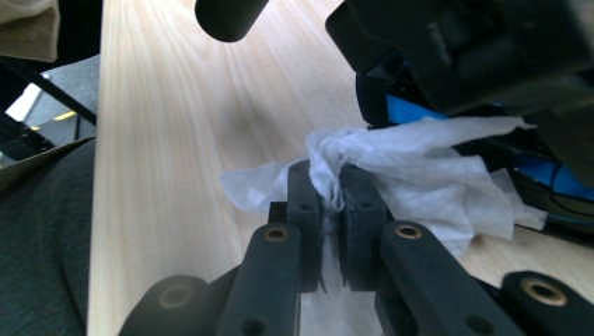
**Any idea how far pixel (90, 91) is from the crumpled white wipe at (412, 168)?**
164.7 centimetres.

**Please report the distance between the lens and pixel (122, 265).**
12.1 centimetres.

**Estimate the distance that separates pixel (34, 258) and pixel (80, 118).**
135.3 centimetres.

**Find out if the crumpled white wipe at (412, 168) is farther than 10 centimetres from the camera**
No.

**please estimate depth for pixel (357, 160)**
8.8 centimetres.

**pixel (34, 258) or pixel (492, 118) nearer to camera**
Pixel (492, 118).

